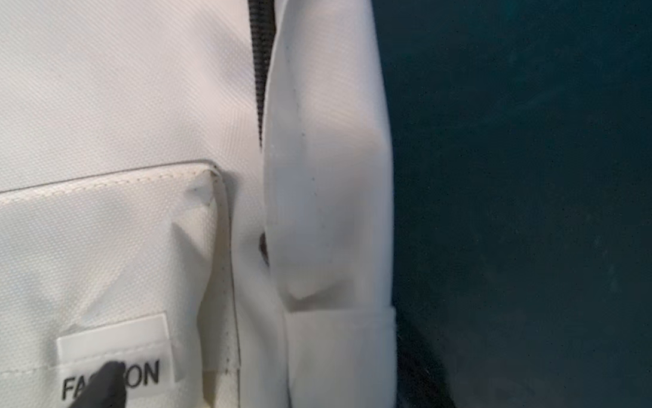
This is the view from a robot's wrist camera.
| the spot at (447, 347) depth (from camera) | 19.5 cm |
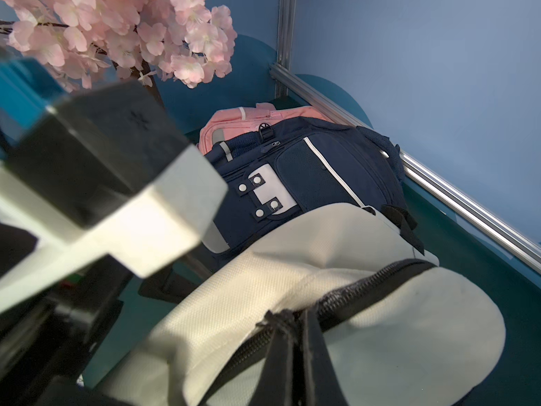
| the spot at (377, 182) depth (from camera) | 49.3 cm |
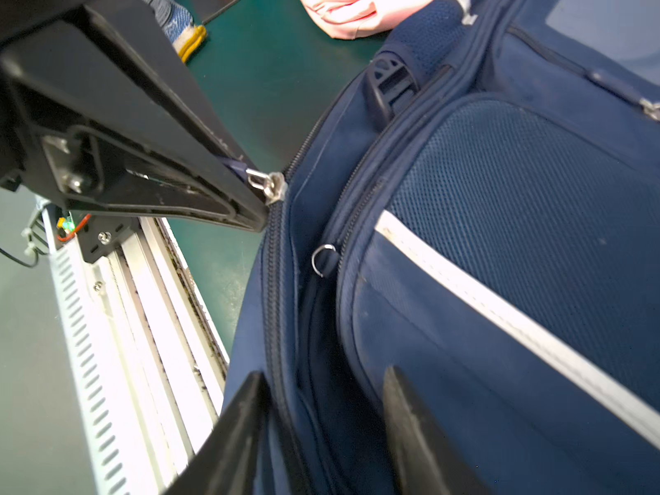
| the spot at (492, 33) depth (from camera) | 16.1 cm |
